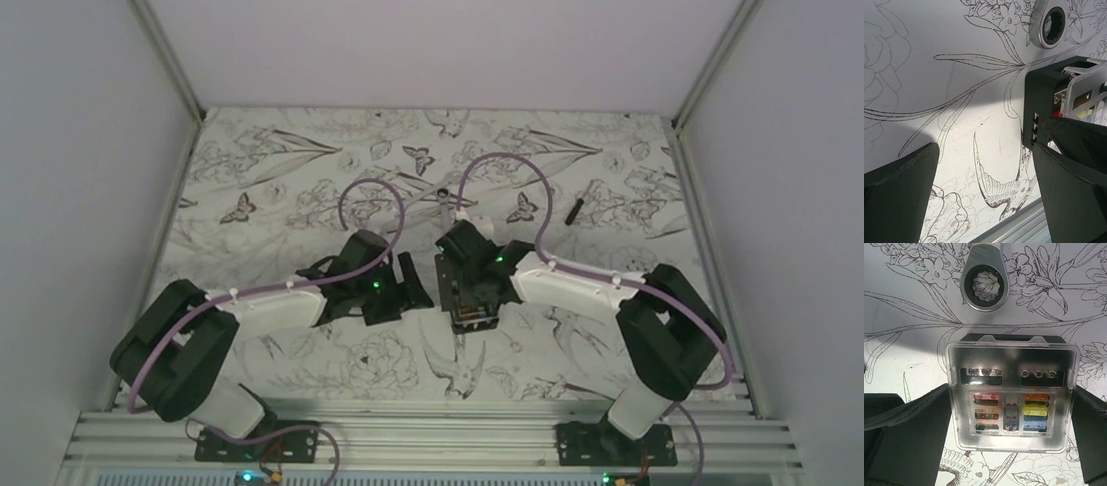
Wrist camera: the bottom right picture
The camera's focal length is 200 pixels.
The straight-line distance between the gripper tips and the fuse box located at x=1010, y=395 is 14 mm.
